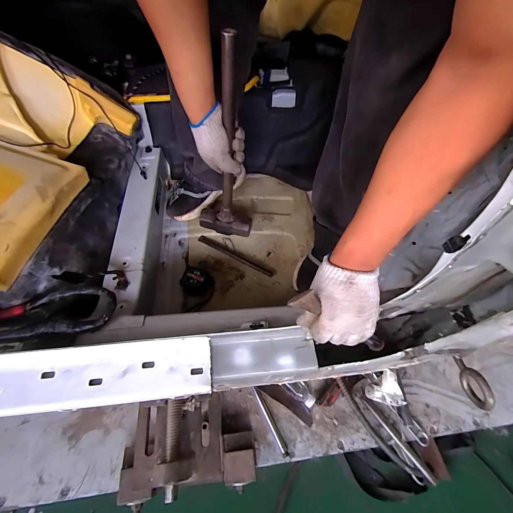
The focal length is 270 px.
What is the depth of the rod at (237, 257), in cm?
70.0
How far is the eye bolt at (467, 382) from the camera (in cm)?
49.5
